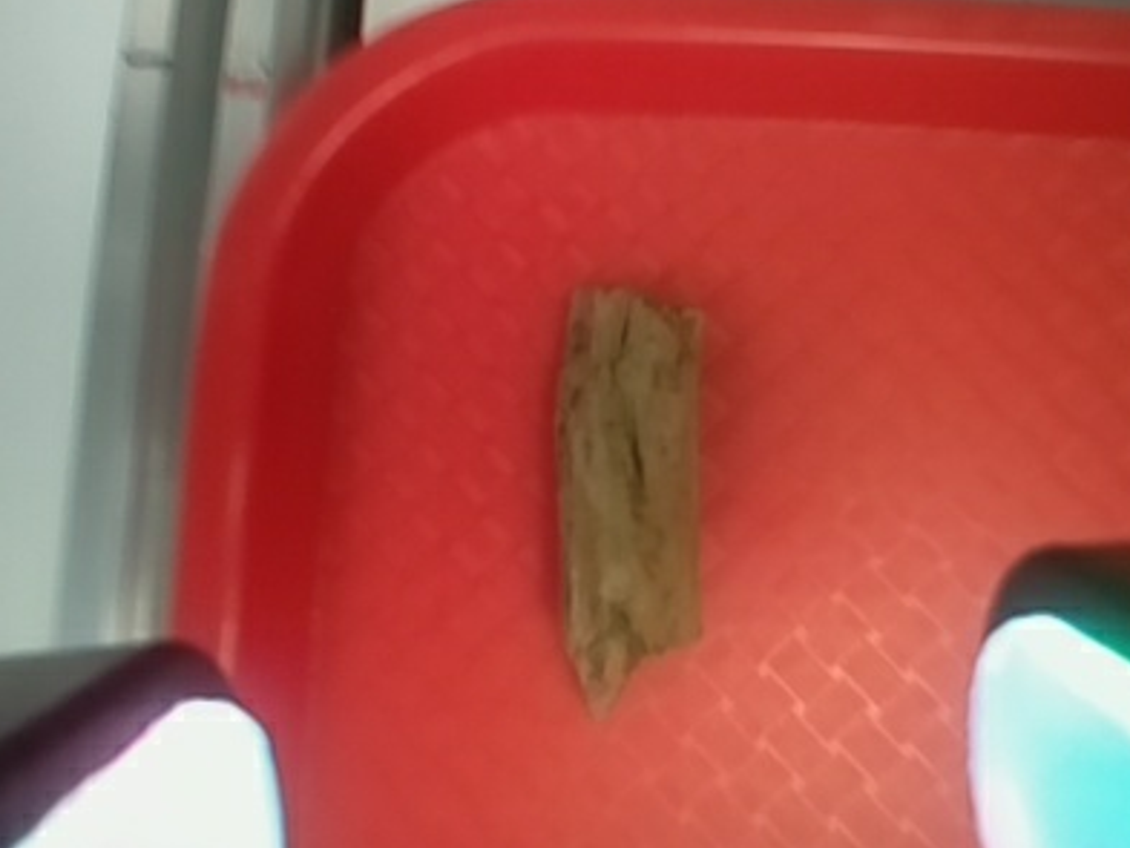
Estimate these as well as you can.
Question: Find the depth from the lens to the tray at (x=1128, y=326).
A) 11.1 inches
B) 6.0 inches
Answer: B) 6.0 inches

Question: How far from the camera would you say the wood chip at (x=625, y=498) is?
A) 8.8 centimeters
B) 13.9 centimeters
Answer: B) 13.9 centimeters

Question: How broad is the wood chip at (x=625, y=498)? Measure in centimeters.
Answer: 2.1 centimeters

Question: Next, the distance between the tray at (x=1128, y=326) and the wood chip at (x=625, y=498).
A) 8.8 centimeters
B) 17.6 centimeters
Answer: A) 8.8 centimeters

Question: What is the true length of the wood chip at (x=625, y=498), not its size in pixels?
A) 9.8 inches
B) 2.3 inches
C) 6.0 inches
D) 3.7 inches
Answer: B) 2.3 inches

